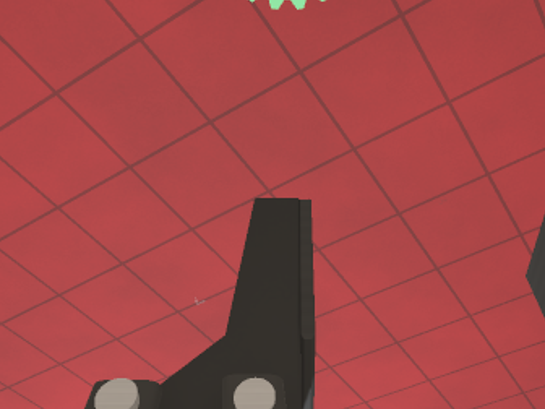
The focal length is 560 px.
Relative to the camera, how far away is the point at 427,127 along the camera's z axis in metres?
0.183

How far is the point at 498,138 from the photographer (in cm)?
18.5

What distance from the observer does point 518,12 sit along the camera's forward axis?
0.155 m

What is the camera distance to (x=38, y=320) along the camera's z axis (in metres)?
0.254

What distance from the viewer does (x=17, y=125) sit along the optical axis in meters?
0.187

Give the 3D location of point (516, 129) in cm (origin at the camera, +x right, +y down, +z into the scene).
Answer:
(8.2, -2.5, 18.2)

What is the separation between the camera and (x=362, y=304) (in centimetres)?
24.2

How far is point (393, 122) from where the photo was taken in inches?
7.16

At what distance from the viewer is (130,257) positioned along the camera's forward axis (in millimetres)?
227

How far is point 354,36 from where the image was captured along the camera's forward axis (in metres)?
0.162
